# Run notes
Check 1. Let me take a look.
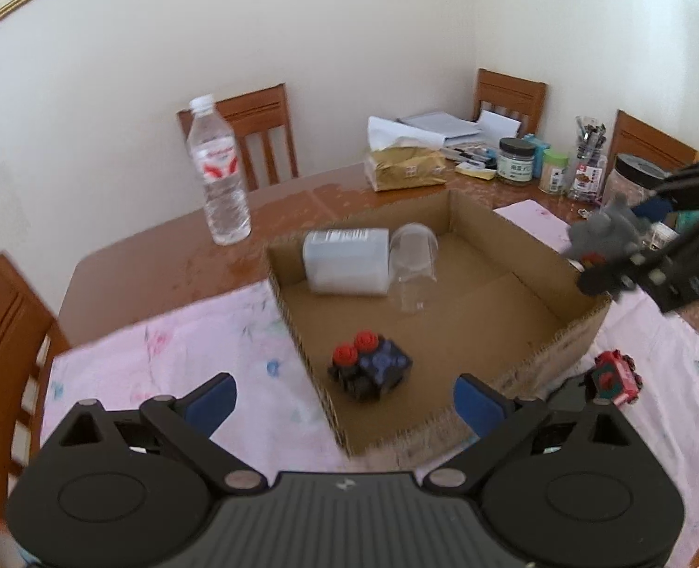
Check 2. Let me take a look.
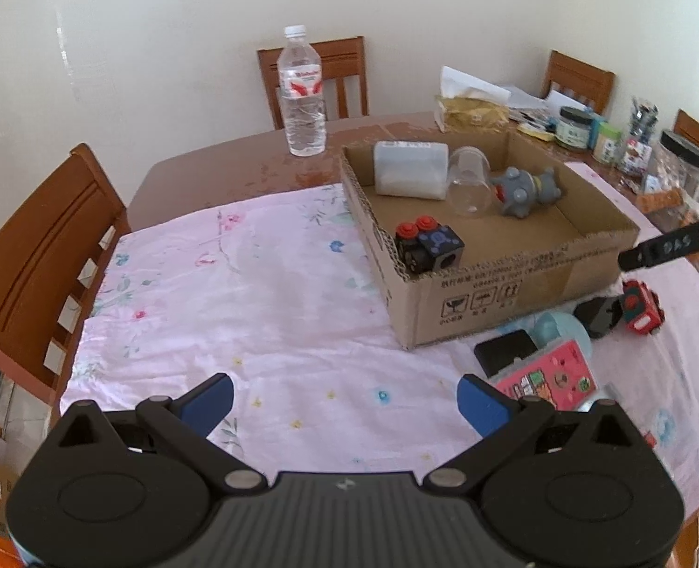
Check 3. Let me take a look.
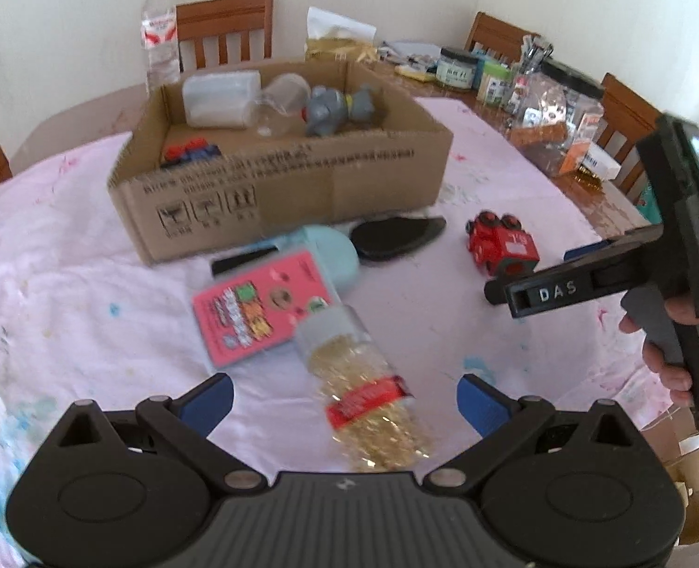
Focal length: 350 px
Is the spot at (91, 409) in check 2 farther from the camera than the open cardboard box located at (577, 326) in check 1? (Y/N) N
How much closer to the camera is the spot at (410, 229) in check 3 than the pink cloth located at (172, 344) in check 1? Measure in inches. 2.9
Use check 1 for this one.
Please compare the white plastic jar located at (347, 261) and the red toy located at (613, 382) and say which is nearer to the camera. red toy
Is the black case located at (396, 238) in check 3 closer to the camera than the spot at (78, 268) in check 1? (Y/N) Y
